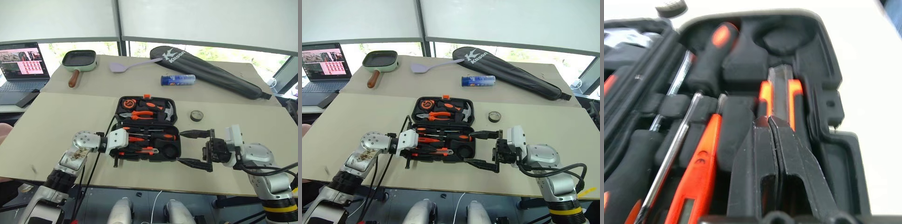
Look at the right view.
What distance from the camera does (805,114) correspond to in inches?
4.41

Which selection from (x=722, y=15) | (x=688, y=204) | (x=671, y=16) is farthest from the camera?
(x=671, y=16)

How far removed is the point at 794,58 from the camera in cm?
14.3

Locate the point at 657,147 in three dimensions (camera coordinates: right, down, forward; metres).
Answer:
(-0.058, 0.021, 0.111)

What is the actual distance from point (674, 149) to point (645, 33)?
161mm

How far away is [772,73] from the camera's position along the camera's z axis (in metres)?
0.138

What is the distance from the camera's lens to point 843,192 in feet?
0.244

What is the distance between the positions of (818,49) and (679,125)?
0.114 meters

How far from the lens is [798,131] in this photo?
4.13 inches

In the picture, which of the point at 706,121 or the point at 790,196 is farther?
the point at 706,121

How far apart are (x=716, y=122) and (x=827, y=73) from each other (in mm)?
79

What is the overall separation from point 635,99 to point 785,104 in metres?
0.106

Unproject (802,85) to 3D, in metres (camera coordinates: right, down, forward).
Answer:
(0.034, -0.019, 0.124)

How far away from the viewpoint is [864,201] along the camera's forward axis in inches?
2.71

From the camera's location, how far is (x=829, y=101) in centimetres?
10.5

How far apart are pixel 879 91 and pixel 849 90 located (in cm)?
2.0

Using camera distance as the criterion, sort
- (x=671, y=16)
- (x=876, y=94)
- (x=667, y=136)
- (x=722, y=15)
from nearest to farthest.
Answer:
(x=667, y=136)
(x=876, y=94)
(x=722, y=15)
(x=671, y=16)

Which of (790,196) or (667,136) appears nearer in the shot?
(790,196)

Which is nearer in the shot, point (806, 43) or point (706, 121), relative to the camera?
point (706, 121)

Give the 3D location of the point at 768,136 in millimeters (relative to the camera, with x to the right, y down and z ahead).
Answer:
(7, 9, 72)

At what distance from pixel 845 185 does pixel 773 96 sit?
0.065 meters

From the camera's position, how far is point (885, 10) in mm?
203

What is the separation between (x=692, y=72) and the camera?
0.483 ft
